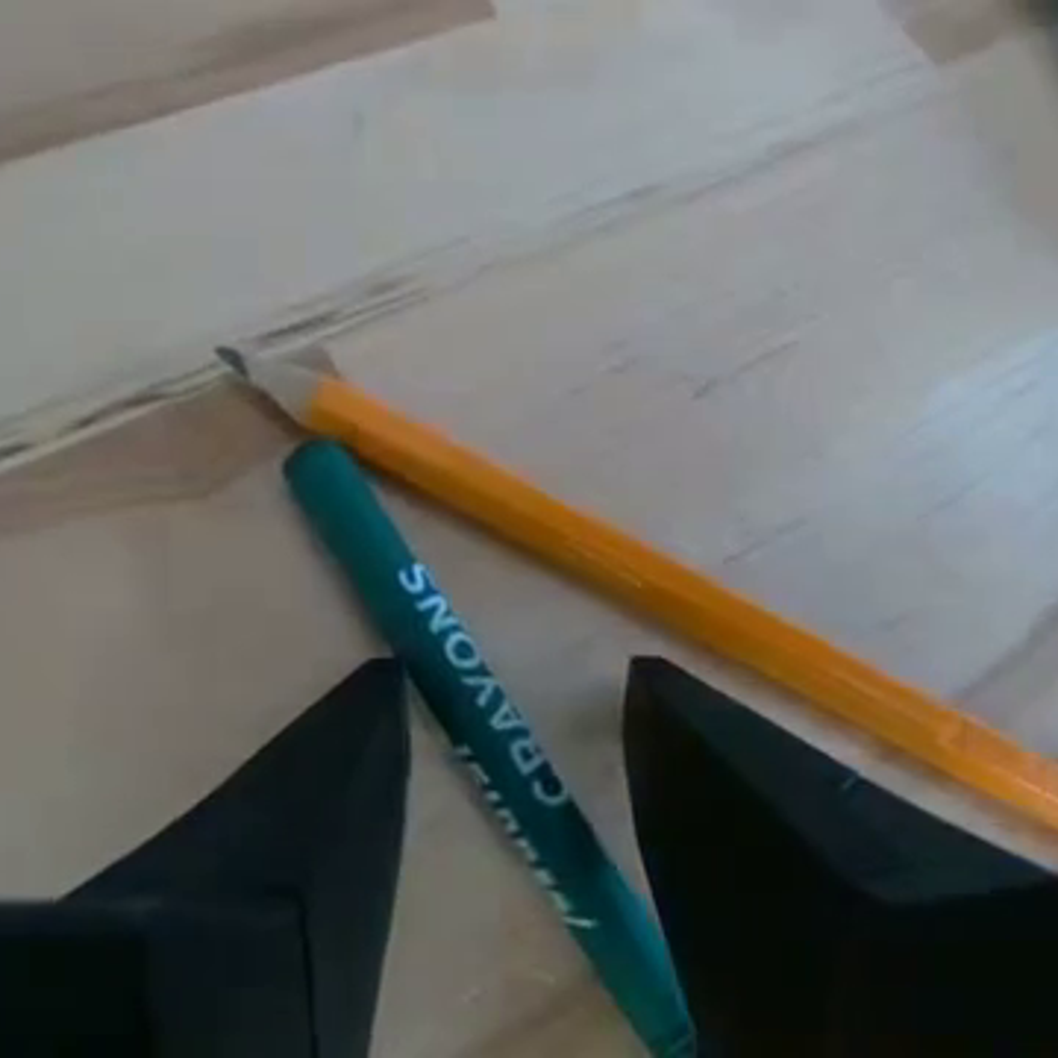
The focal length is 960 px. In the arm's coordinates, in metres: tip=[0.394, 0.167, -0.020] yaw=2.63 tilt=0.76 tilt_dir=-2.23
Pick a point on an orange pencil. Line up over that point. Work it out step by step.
Orange pencil: pixel (730, 624)
Where the gripper would land: (515, 693)
Error right in the picture ≈ 0.022 m
Error up in the picture ≈ 0.006 m
Picture right, in the arm's axes = (cos(yaw), sin(yaw)) = (cos(2.63), sin(2.63)) = (-0.872, 0.490)
Picture up, in the arm's axes = (-sin(yaw), cos(yaw)) = (-0.490, -0.872)
Move = error right × picture right + error up × picture up = 0.022 × (-0.872, 0.490) + 0.006 × (-0.490, -0.872) = (-0.022, 0.006) m
New position = tip + move = (0.394, 0.167) + (-0.022, 0.006) = (0.372, 0.173) m
Length of the move = √((-0.022)² + 0.006²) = 0.023 m
Lined up before the move (within 0.02 m)? 0.023 ≥ 0.02, so no
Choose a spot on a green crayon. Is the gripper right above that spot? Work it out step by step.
Green crayon: pixel (451, 662)
Where the gripper would land: (515, 693)
Error right in the picture ≈ -0.009 m
Error up in the picture ≈ 0.000 m
Picture right, in the arm's axes = (cos(yaw), sin(yaw)) = (cos(2.63), sin(2.63)) = (-0.872, 0.490)
Picture up, in the arm's axes = (-sin(yaw), cos(yaw)) = (-0.490, -0.872)
Move = error right × picture right + error up × picture up = -0.009 × (-0.872, 0.490) + 0.000 × (-0.490, -0.872) = (0.008, -0.004) m
New position = tip + move = (0.394, 0.167) + (0.008, -0.004) = (0.402, 0.163) m
Length of the move = √(0.008² + (-0.004)²) = 0.009 m
Lined up (within 0.02 m)? 0.009 < 0.02, so yes
